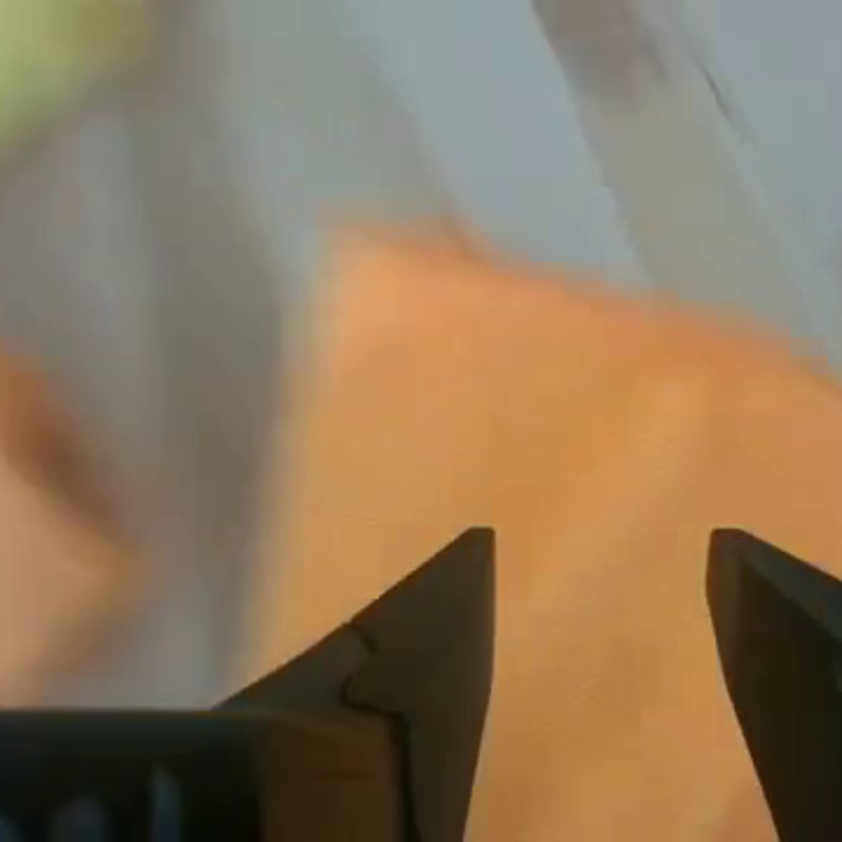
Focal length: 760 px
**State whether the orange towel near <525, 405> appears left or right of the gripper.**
Left

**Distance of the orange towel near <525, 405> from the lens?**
0.172 metres

